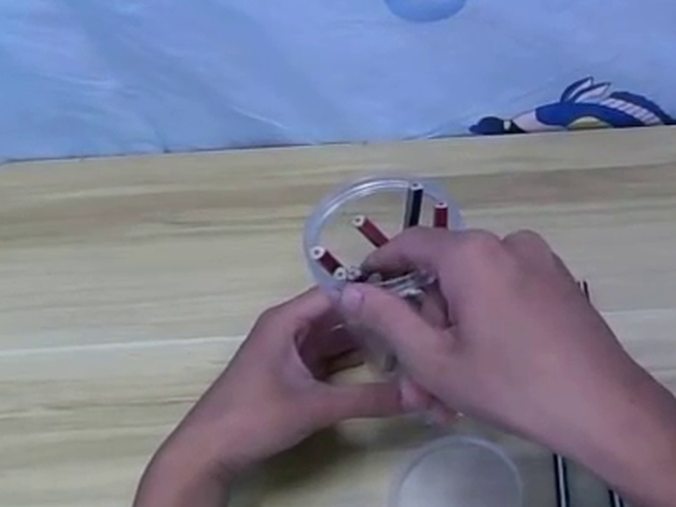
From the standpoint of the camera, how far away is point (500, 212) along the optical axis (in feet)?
1.924

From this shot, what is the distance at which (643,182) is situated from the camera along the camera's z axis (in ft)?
1.888

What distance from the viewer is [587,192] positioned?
0.587 metres

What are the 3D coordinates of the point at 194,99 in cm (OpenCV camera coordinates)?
(-10.4, -13.0, 65.2)

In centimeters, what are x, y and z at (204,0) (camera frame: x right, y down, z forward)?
(-8.4, -18.3, 55.4)

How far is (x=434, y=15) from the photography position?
0.545 metres

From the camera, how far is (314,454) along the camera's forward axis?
1.685 feet

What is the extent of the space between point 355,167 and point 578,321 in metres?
0.384

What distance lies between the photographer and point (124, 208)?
686mm

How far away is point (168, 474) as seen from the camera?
0.443 metres

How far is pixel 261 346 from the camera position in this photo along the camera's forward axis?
1.545ft

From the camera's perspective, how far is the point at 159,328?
59.9 centimetres

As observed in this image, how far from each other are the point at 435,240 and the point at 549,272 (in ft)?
0.155

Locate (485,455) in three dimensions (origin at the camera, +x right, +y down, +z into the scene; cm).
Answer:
(8.5, 13.0, 47.9)
